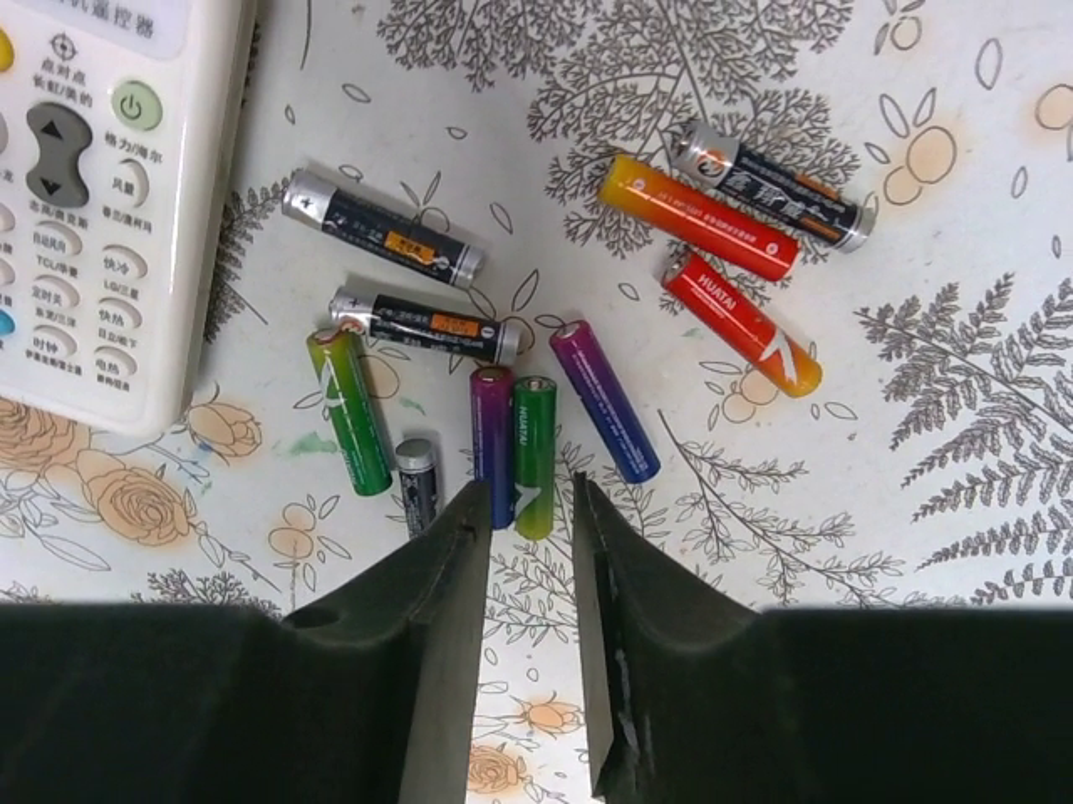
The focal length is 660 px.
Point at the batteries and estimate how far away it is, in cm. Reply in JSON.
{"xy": [696, 215], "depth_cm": 13.3}
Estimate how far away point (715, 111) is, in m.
0.13
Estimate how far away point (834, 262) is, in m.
0.14
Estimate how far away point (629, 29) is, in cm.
12.5
